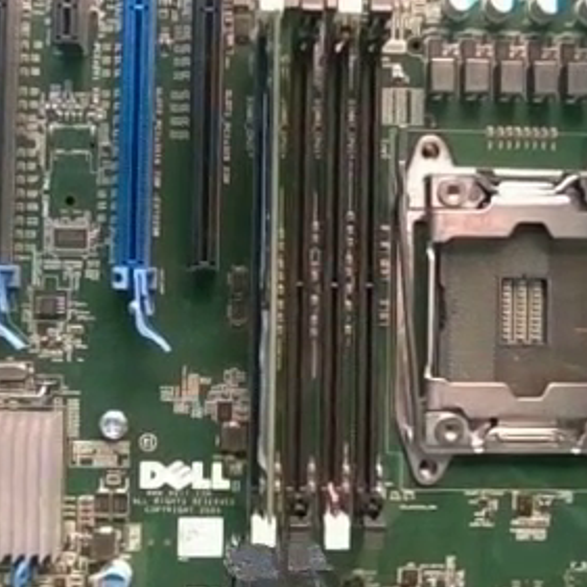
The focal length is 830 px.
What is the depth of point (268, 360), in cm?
23.9
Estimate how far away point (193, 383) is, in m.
0.247
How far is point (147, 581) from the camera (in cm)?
24.4
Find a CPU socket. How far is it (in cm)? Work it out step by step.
Position in the image: (525, 337)
Edges: (526, 170), (526, 454)
Span in the image = 454 − 170 = 284 px
Physical span ≈ 8.5 cm
Depth = focal length × physical span ÷ span in the image = 830 × 8.5 ÷ 284 = 24.8 cm
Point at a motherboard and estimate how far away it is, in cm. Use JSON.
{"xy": [312, 182], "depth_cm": 24.8}
